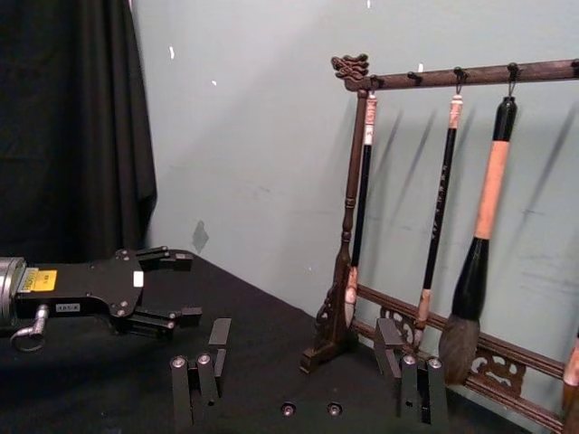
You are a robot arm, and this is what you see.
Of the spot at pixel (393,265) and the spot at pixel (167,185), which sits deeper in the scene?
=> The spot at pixel (167,185)
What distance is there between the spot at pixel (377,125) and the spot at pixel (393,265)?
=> ~7.0 in
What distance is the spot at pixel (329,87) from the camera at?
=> ~19.7 in
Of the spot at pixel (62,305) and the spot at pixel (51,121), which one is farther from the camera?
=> The spot at pixel (51,121)
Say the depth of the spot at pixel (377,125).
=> ~17.5 in
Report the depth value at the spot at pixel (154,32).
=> ~34.2 in
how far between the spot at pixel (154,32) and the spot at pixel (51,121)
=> ~12.8 in
